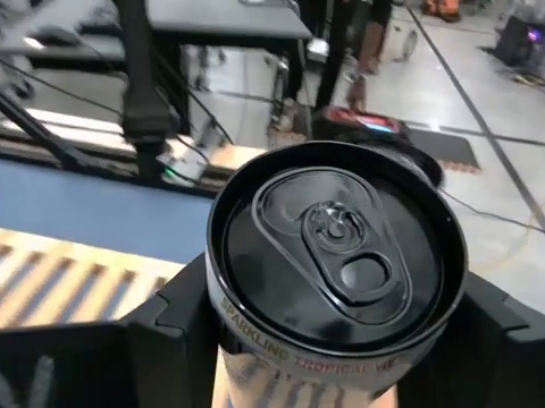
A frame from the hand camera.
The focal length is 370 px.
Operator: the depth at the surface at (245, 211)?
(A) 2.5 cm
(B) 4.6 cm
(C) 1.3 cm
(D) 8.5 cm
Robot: D
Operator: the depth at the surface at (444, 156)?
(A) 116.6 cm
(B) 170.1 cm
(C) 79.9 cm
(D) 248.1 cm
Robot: D
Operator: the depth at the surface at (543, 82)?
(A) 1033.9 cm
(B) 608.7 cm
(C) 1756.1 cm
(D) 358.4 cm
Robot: D
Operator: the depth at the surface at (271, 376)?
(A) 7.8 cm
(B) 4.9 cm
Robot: A
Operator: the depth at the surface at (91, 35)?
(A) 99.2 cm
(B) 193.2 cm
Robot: A
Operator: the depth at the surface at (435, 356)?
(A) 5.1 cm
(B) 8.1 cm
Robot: B
